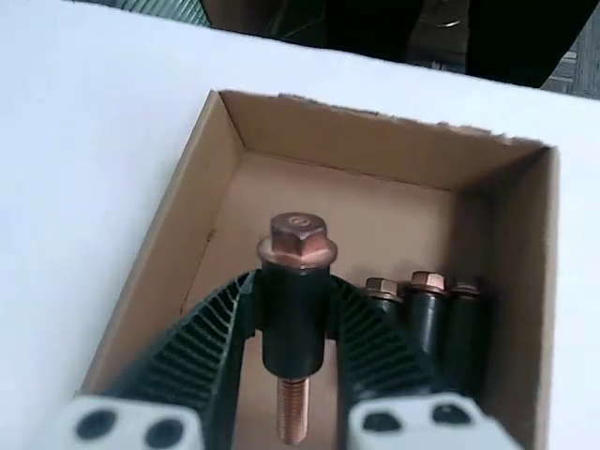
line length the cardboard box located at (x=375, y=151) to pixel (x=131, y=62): 18 cm
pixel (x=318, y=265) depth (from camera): 12 cm
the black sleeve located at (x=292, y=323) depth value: 13 cm
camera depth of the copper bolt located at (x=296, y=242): 12 cm
